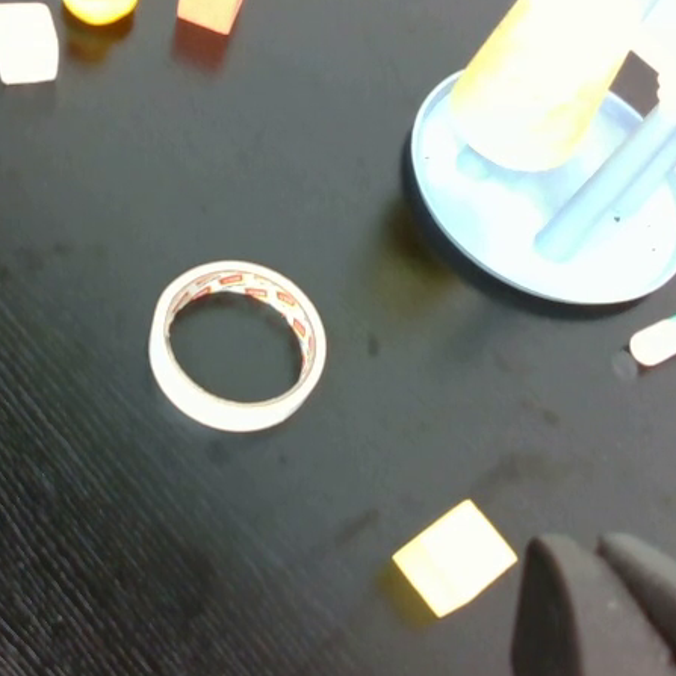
Before I do anything, I need to know how wide the yellow cube is. approx. 48 mm
Which is nearer in depth, the yellow cube or the stand? the yellow cube
Tell me the distance from the viewpoint to the cup. approx. 475 mm
